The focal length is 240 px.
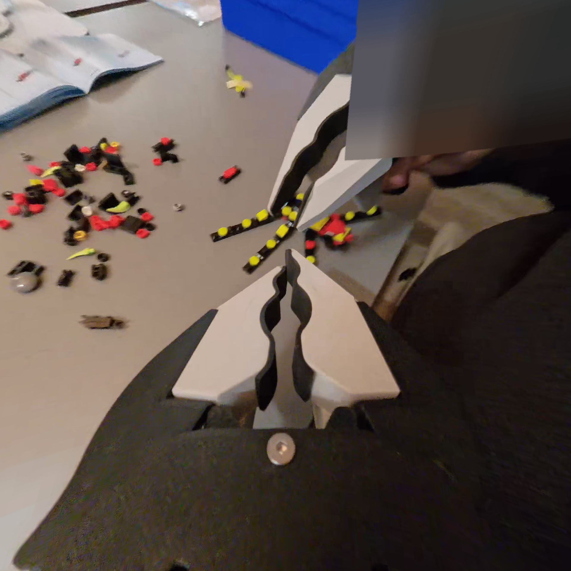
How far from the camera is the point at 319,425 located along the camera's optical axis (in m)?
0.145

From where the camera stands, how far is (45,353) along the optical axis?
0.534 feet

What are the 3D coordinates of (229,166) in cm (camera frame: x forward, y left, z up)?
(27.0, 6.4, 13.5)

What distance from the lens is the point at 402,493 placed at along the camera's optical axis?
44 mm

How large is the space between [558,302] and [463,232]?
0.696 feet

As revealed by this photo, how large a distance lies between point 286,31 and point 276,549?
54.9 cm

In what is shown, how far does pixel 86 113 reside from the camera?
0.897 ft

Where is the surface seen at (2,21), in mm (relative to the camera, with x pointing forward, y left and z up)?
(313, 370, 345)

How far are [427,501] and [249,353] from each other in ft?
0.172

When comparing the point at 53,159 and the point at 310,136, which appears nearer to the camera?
the point at 310,136

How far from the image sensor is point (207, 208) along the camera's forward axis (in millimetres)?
239

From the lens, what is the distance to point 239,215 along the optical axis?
0.789 ft

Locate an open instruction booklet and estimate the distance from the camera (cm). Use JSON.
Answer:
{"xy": [62, 68], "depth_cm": 29.1}

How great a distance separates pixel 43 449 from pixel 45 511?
0.102ft

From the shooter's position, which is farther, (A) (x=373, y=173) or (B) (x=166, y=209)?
(B) (x=166, y=209)

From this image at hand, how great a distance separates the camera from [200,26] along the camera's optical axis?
41.2 cm

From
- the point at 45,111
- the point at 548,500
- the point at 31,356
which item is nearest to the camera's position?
the point at 548,500

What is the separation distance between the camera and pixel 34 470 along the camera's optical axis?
0.448ft
